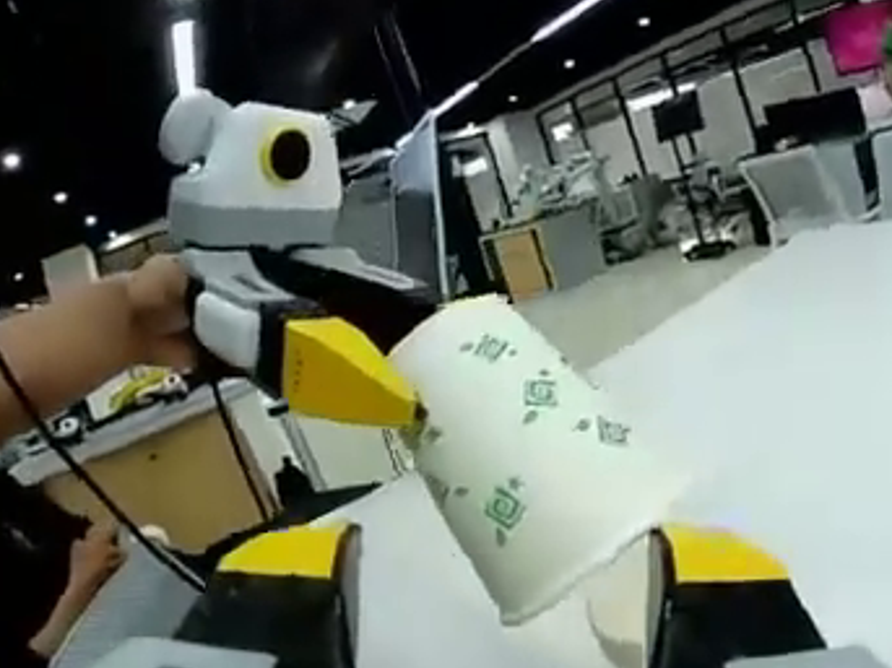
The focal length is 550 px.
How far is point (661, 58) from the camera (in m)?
5.345
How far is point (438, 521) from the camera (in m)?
0.494
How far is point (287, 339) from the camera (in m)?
0.163
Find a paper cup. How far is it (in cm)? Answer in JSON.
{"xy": [544, 482], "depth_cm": 13.0}
